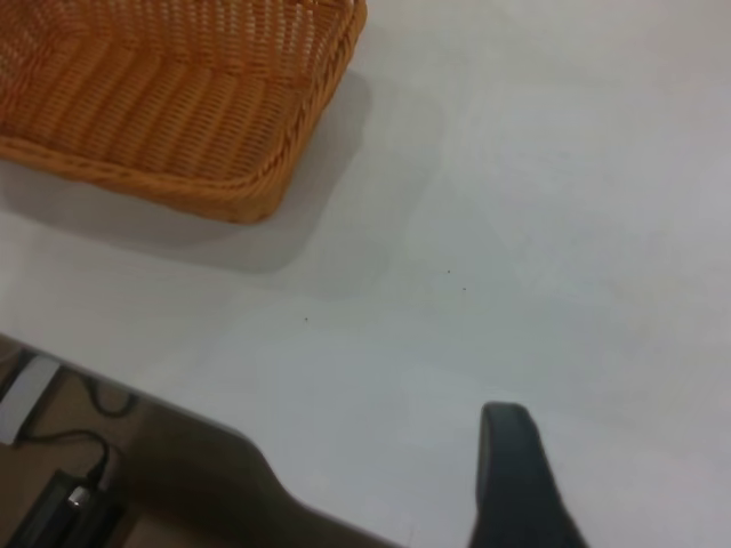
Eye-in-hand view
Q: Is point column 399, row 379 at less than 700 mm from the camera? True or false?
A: True
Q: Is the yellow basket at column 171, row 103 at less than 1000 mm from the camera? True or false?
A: True
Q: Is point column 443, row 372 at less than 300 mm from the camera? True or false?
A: False
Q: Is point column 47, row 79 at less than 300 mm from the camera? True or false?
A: False
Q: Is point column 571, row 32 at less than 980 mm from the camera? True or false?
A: True
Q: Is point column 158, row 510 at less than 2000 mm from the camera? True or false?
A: True
